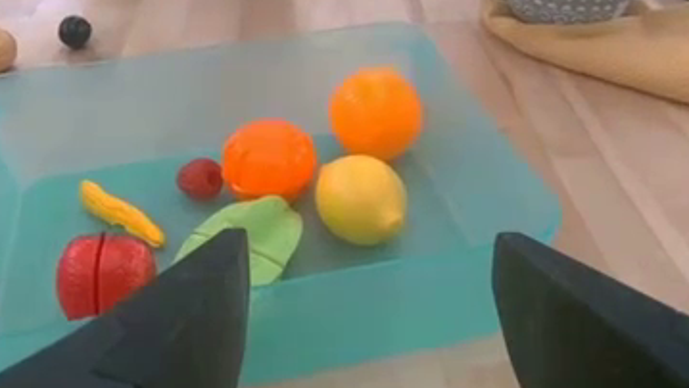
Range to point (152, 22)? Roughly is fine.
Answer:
Roughly 52 centimetres.
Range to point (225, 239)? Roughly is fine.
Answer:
Roughly 10 centimetres.
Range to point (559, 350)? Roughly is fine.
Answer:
Roughly 8 centimetres.
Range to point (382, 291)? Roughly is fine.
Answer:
Roughly 23 centimetres.
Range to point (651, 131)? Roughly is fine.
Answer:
Roughly 40 centimetres.
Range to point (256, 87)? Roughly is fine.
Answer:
Roughly 37 centimetres.
